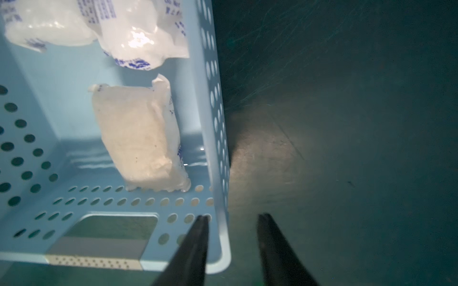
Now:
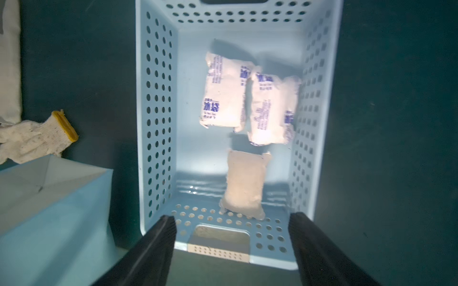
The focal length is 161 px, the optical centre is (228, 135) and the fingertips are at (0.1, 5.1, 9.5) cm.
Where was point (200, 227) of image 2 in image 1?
[90, 217]
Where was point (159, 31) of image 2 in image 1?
out of view
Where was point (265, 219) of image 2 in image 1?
[193, 188]
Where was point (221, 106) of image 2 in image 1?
out of view
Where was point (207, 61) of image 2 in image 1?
out of view
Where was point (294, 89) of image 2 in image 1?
out of view
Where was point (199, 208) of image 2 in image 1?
[102, 186]
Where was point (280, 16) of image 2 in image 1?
out of view
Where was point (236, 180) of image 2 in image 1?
[113, 139]
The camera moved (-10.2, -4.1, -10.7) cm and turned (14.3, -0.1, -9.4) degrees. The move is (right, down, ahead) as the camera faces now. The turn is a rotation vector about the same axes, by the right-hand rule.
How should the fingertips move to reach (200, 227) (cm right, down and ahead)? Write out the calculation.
Same point in image 1: (90, 217)
Lens distortion: small
Corrected for the turn = (90, 217) rotated by (-14.3, 0.1, 9.4) degrees = (51, 246)
Shift in x = 51 − 200 = -149 px
Pixels from centre = 51 − 228 = -177 px
Depth = (focal length × move right − pixels from centre × move ahead) ÷ shift = (161 × (-10.2) − (-177) × (-10.7)) ÷ (-149) = (-1642.2 − 1893.9) ÷ (-149) = -3536.1 ÷ (-149) = 23.7 cm
Right of the camera ≈ -4.1 cm
Down from the camera ≈ 12.6 cm
Offset = (right, down, depth) − fingertips = (-4.1, 12.6, 23.7) − (0.1, 5.1, 9.5) = (-4.2, 7.5, 14.2) cm
Would the fingertips close on that exact spot? no
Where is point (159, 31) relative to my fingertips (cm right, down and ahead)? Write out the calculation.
Same point in image 1: out of view, so can't triangulate
Depth ≈ 21.8 cm
Right of the camera ≈ -9.4 cm
Down from the camera ≈ -13.2 cm
Offset = (right, down, depth) − fingertips = (-9.4, -13.2, 21.8) − (0.1, 5.1, 9.5) = (-9.5, -18.3, 12.3) cm
Would the fingertips close on that exact spot? no
